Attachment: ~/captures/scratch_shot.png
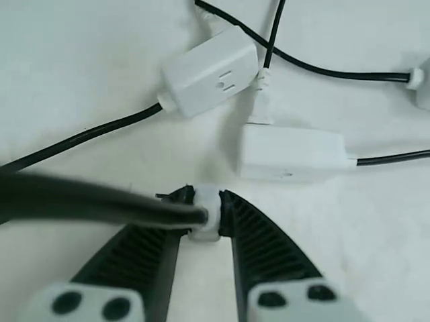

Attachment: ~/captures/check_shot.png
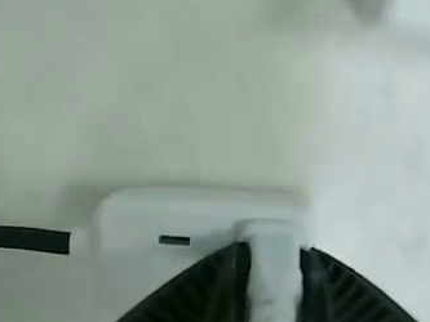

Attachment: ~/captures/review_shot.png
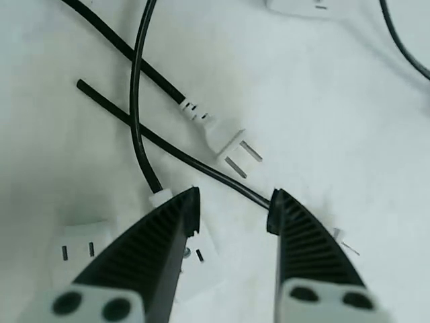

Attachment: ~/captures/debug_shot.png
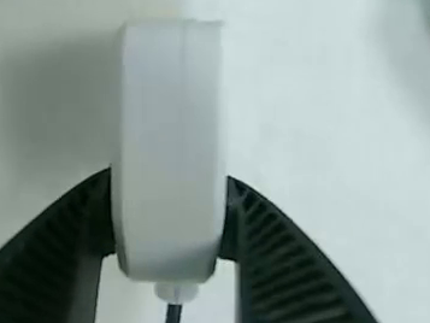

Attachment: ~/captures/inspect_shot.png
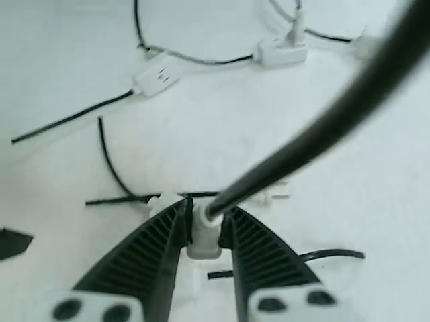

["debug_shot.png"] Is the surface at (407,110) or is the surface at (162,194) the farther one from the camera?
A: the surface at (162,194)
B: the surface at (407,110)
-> B
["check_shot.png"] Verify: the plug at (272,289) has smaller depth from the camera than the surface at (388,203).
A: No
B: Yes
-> B
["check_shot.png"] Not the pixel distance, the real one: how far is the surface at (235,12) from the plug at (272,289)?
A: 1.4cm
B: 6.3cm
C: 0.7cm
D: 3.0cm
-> B
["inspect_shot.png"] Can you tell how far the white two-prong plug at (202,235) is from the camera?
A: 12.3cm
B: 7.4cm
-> A
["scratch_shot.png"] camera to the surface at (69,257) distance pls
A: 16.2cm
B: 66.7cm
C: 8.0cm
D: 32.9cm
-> A
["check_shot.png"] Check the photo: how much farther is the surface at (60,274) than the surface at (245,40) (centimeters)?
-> 2.3cm.
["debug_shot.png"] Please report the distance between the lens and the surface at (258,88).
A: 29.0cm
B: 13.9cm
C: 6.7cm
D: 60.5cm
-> B
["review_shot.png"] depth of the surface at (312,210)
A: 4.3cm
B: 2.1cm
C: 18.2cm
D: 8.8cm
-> C
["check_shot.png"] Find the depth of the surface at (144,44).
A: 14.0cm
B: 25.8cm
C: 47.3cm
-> A
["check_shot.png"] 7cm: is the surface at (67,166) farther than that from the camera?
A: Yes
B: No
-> A
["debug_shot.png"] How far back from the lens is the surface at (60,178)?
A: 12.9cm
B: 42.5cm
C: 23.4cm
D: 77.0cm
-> A
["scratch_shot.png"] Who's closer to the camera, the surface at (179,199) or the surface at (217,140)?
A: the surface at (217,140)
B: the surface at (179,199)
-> B
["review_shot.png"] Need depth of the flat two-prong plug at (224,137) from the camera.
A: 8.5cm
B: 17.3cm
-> B
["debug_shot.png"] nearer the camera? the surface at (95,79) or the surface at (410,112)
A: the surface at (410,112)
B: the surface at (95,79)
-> B
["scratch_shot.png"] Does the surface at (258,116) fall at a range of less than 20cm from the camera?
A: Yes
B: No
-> A
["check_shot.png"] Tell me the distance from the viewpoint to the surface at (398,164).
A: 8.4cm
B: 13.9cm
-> B
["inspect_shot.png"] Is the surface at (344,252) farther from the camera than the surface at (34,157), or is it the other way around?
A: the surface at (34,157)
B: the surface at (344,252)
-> A
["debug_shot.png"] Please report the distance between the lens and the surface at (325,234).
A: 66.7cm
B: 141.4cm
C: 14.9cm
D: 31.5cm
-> C
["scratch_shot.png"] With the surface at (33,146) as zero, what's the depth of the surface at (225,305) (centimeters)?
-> -2.8cm.
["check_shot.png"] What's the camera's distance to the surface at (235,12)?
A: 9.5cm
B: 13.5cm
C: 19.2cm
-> B
